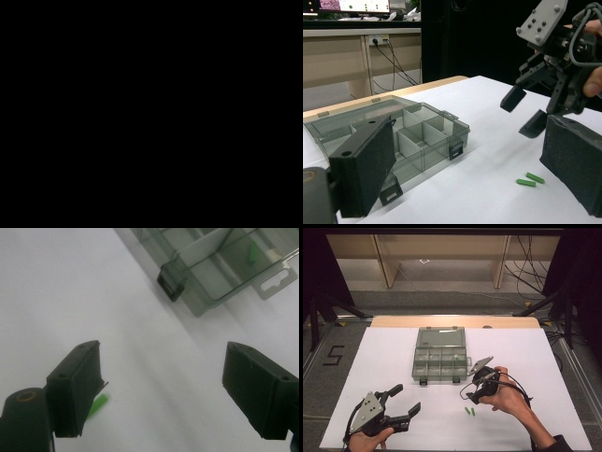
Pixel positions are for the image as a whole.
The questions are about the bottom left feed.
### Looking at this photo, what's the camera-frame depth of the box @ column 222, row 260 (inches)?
Around 8.1 inches.

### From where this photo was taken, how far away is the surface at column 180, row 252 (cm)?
Looks like 15.9 centimetres.

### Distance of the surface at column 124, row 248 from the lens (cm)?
Around 19.8 centimetres.

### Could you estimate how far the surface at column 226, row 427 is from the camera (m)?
That's 0.172 metres.

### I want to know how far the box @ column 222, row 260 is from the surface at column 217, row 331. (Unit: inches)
The distance is about 2.9 inches.

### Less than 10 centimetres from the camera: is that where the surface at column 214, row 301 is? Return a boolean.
False

